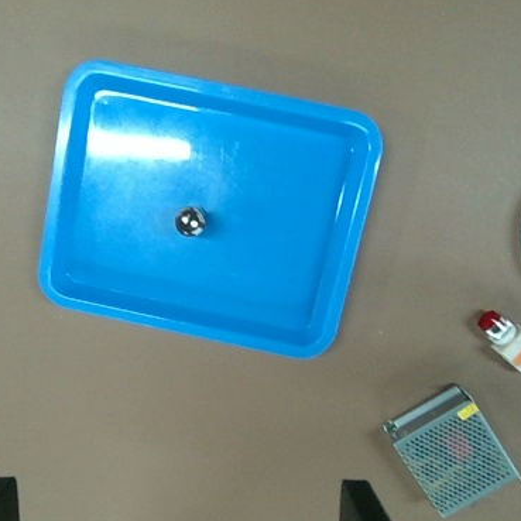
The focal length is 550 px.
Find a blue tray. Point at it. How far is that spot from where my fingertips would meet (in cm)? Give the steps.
Where the fingertips would meet: pixel (179, 510), depth ≈ 16.4 cm
Blue tray: pixel (206, 209), depth ≈ 60.8 cm
Forward = object depth - fingertip depth = 60.8 - 16.4 = 44.4 cm
Right of the fingertips ≈ 0.3 cm
Down from the fingertips ≈ -16.7 cm
Straight-line distance = √(forward² + right² + down²) = √(44.4² + 0.3² + (-16.7)²) = 47.4 cm
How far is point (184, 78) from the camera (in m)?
0.56
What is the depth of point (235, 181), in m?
0.60
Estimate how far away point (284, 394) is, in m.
0.64
